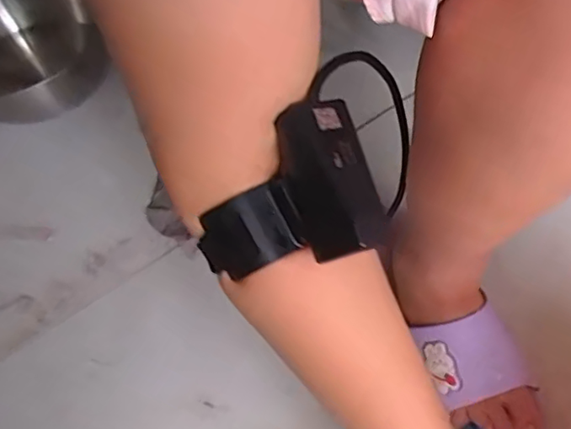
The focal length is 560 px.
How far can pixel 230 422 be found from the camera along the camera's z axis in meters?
0.50

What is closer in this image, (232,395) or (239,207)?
(239,207)

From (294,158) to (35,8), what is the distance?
63.0 cm

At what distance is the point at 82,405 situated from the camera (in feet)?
1.68

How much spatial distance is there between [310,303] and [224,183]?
6.9 centimetres

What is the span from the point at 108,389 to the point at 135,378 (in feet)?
0.08

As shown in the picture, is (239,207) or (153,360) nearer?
(239,207)

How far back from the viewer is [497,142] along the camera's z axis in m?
0.23

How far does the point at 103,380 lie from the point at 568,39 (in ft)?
1.56

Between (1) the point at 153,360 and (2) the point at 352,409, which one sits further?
(1) the point at 153,360

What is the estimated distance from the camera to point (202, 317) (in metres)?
0.55

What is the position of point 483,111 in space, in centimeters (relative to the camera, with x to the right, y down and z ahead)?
(8.1, -4.1, 22.3)

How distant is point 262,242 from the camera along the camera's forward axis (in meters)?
0.26

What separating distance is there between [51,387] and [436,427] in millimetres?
389

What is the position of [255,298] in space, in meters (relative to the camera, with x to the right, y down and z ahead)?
(-0.013, 0.041, 0.271)

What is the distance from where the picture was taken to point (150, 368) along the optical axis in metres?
0.53

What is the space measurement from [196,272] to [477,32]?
0.43 meters

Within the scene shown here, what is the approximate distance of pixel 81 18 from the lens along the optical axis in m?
0.73

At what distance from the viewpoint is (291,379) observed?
513 mm

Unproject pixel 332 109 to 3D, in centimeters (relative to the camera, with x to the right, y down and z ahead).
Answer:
(2.2, -4.6, 25.3)

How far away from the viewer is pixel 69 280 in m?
0.61
